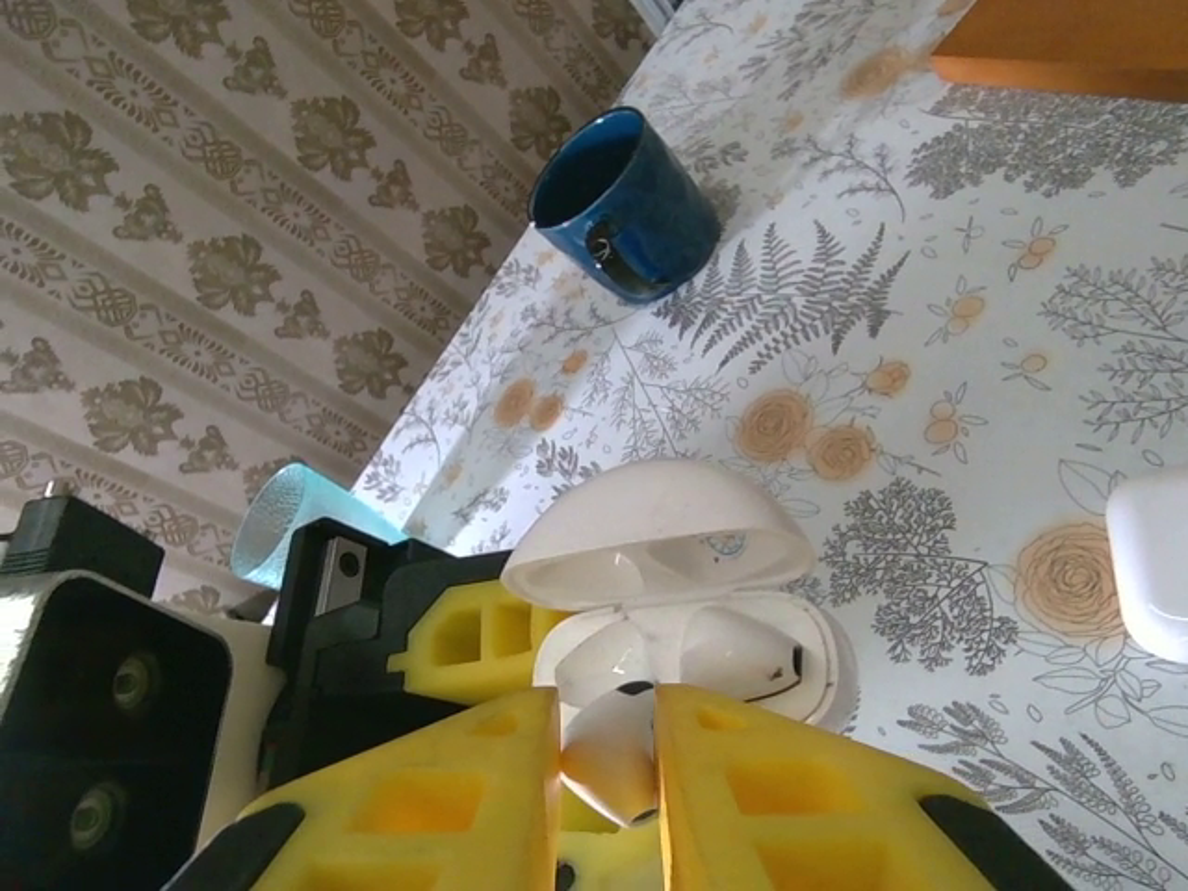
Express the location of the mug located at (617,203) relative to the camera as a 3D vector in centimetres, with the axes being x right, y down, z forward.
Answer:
[1.0, -13.1, 39.4]
